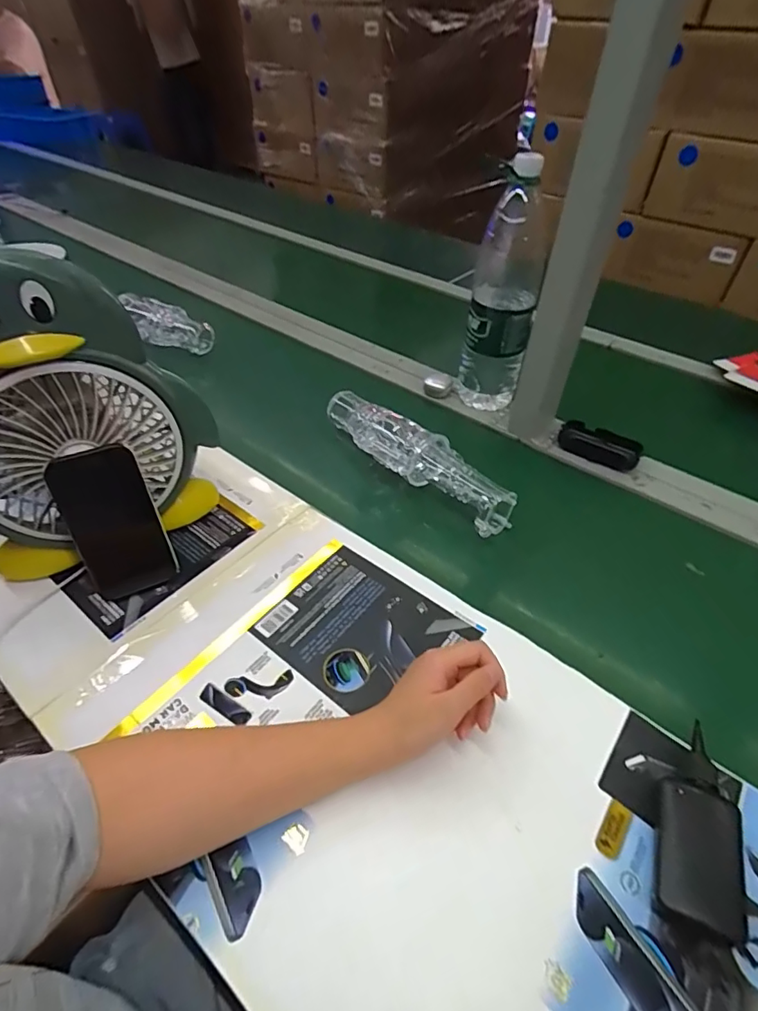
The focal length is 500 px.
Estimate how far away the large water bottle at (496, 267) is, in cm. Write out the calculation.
Edges: (535, 153), (478, 410)
True size ≈ 36.5 cm
Size in pixels = √((535 - 478)² + (410 - 153)²) = 263 px
Depth = focal length · true size / size in pixels = 500 · 36.5 / 263 = 69.4 cm
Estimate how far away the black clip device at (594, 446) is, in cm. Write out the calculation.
Edges: (558, 432), (639, 460)
True size ≈ 12.2 cm
Size in pixels = √((639 - 558)² + (460 - 432)²) = 86 px
Depth = focal length · true size / size in pixels = 500 · 12.2 / 86 = 70.9 cm
